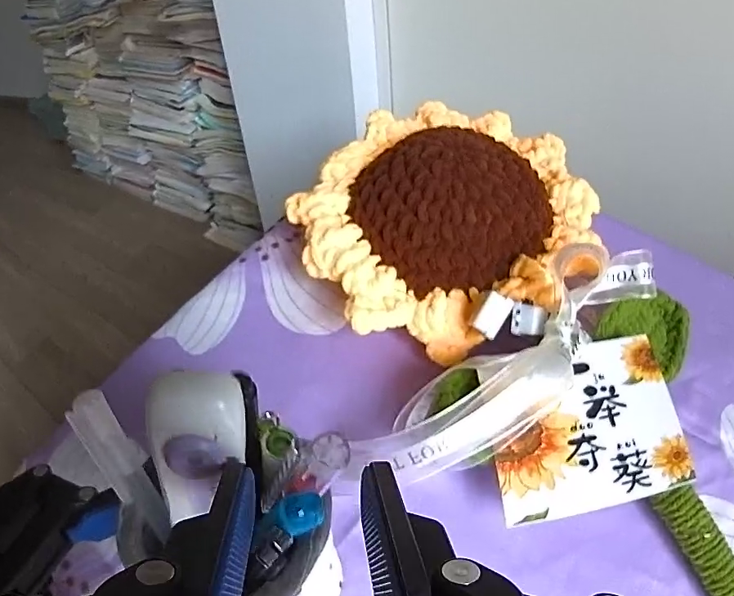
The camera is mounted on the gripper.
Kindly provide the distance between the surface at (430,271) and the surface at (256,72).
1. 188.5 cm 2. 102.1 cm 3. 29.9 cm 4. 55.3 cm
=> 4. 55.3 cm
Tell me the distance between the surface at (217,260) and the surface at (495,423).
1. 102.5 cm 2. 49.9 cm 3. 210.6 cm
=> 1. 102.5 cm
Camera distance of the surface at (217,260)?
1. 209.4 cm 2. 382.1 cm 3. 62.9 cm 4. 114.8 cm
=> 4. 114.8 cm
Not the pixel distance, the real one: how far is the surface at (87,51) from the surface at (329,33)?
1. 175.9 cm 2. 43.3 cm 3. 354.6 cm 4. 87.2 cm
=> 4. 87.2 cm
